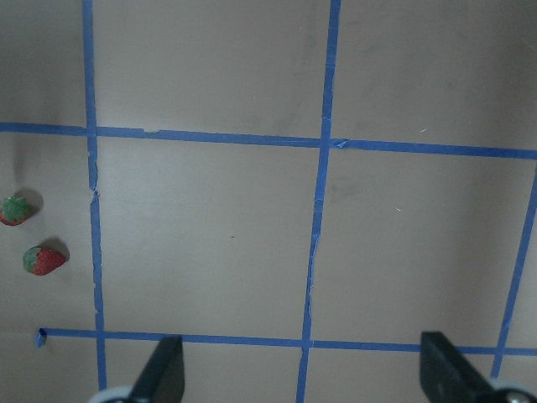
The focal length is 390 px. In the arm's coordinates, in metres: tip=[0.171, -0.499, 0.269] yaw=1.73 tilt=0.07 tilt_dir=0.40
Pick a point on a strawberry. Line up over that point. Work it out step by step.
Strawberry: at (39, 260)
Spot straight below the gripper: (279, 214)
Error right in the image ≈ -0.251 m
Error up in the image ≈ -0.036 m
Image right, in the arm's axes = (cos(yaw), sin(yaw)) = (cos(1.73), sin(1.73)) = (-0.159, 0.987)
Image up, in the arm's axes = (-sin(yaw), cos(yaw)) = (-0.987, -0.159)
Move = error right * image right + error up * image up = -0.251 * (-0.159, 0.987) + (-0.036) * (-0.987, -0.159) = (0.075, -0.242) m
New position = tip + move = (0.171, -0.499) + (0.075, -0.242) = (0.246, -0.741) m
Length of the move = sqrt(0.075^2 + (-0.242)^2) = 0.253 m
Lined up before moving (within 0.02 m)? 0.253 >= 0.02, so no
